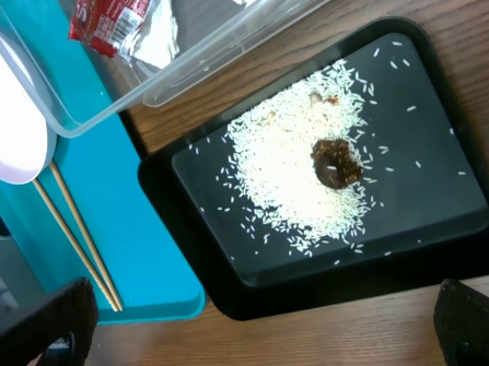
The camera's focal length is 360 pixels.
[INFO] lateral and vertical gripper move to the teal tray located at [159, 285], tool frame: 13.3 centimetres left, 24.8 centimetres down
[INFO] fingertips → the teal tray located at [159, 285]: 39.1 centimetres
